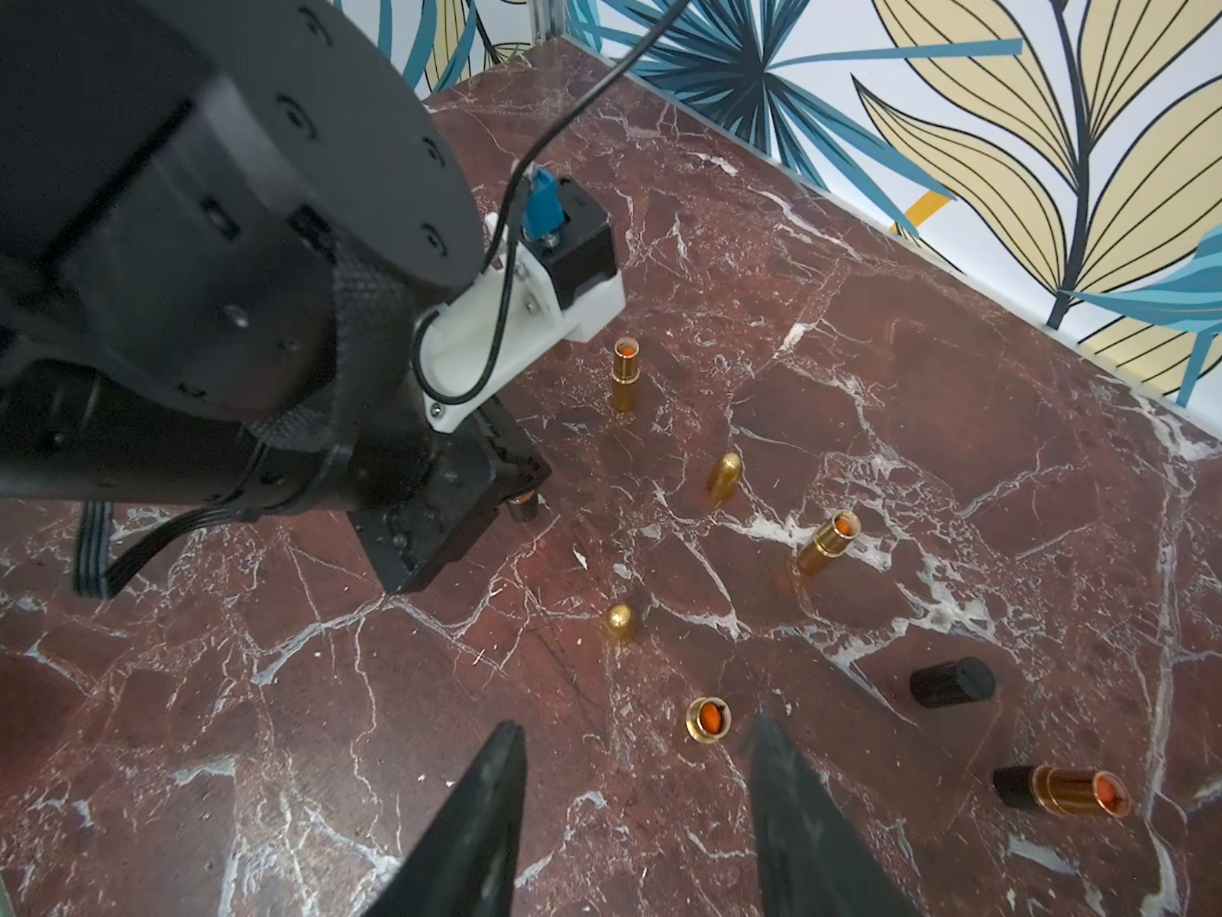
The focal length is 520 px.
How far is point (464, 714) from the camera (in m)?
0.288
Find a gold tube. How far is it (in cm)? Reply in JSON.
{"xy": [838, 533], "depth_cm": 28.7}
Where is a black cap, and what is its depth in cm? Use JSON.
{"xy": [955, 682], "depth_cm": 26.9}
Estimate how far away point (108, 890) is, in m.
0.246
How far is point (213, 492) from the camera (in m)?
0.138
